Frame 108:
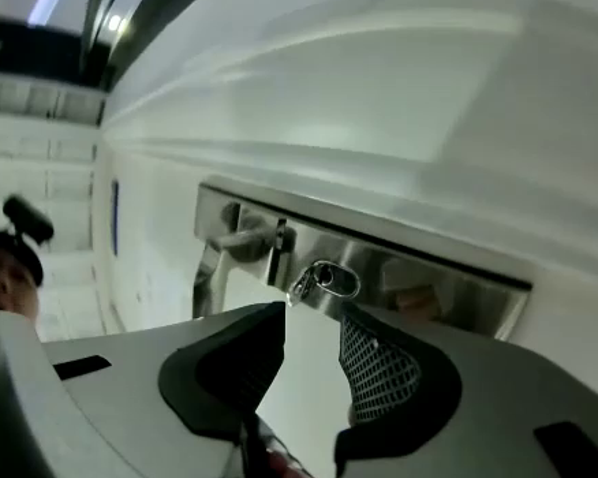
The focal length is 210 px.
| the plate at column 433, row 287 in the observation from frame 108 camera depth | 0.110 m |
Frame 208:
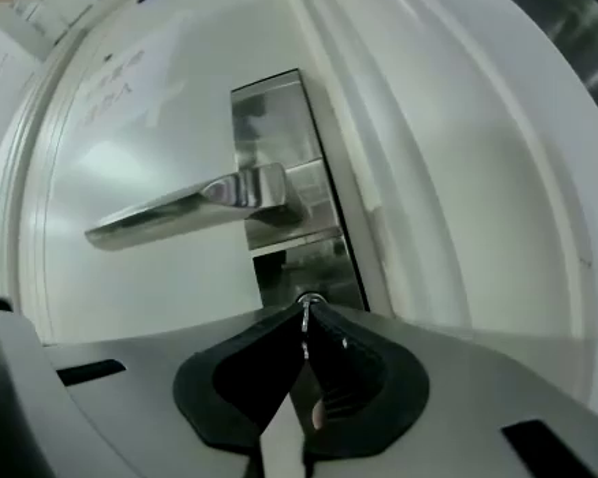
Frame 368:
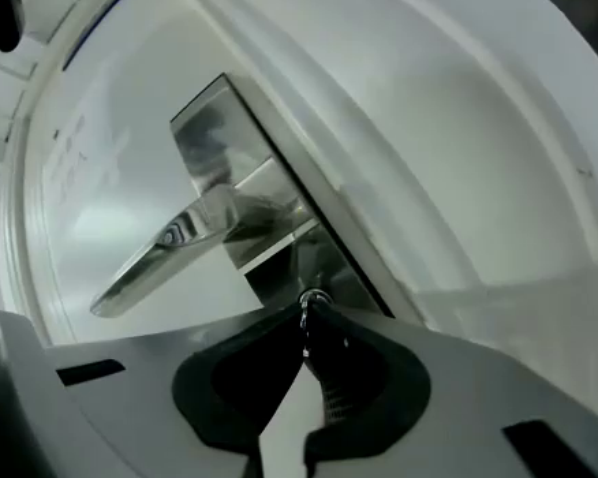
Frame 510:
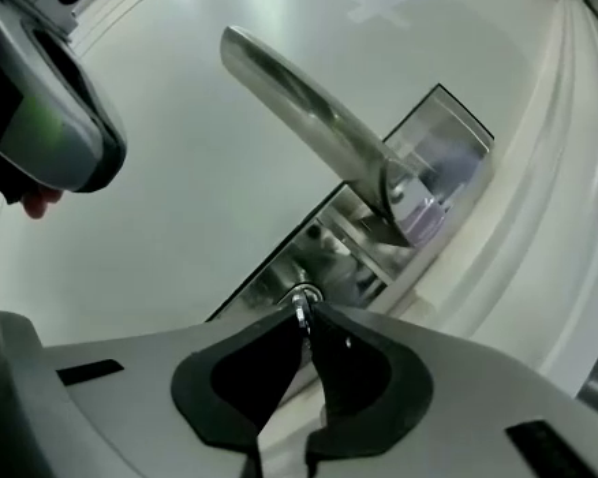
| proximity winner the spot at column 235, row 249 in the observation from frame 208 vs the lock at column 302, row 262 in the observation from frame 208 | the lock at column 302, row 262 in the observation from frame 208 |
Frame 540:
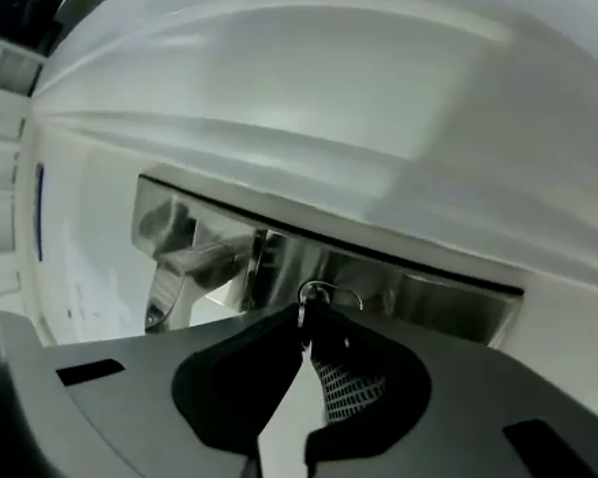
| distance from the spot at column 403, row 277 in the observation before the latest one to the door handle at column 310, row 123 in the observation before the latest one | 0.114 m |
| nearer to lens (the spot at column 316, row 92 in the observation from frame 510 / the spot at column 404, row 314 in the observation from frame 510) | the spot at column 316, row 92 in the observation from frame 510 |
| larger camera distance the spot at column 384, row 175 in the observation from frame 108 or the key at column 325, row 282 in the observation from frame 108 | the key at column 325, row 282 in the observation from frame 108 |
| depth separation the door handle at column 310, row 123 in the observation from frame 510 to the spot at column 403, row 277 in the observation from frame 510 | 0.061 m |
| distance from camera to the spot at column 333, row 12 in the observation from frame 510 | 0.127 m |
